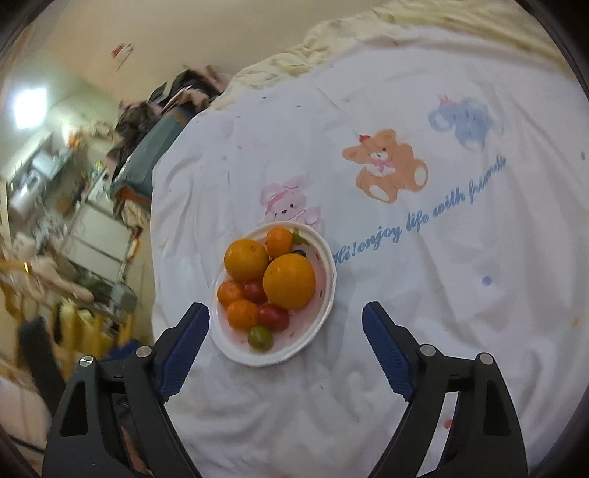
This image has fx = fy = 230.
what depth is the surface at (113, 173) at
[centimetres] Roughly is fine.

66 centimetres

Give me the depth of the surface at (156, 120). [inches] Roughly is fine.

27 inches

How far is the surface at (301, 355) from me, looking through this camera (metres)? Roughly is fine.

0.23 metres

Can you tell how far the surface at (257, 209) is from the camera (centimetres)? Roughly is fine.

39 centimetres

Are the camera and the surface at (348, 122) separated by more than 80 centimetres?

no

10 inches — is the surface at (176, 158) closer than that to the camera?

no

